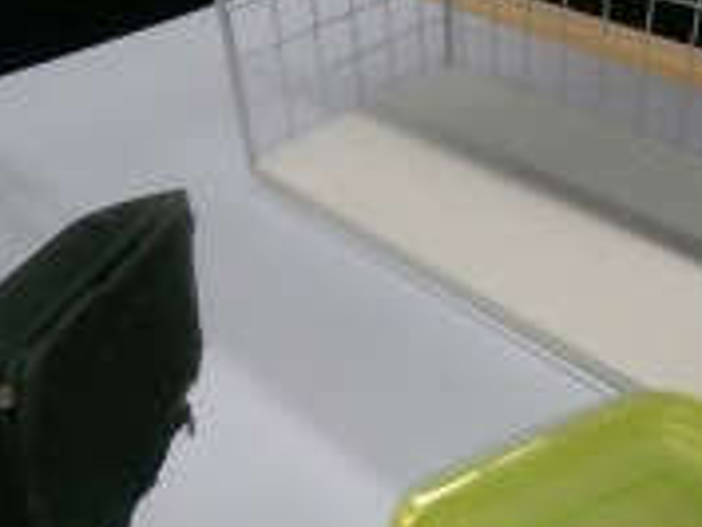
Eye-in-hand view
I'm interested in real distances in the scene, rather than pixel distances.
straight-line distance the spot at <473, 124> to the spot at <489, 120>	0.9 cm
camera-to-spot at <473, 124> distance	46.6 cm
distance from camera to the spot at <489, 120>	46.7 cm
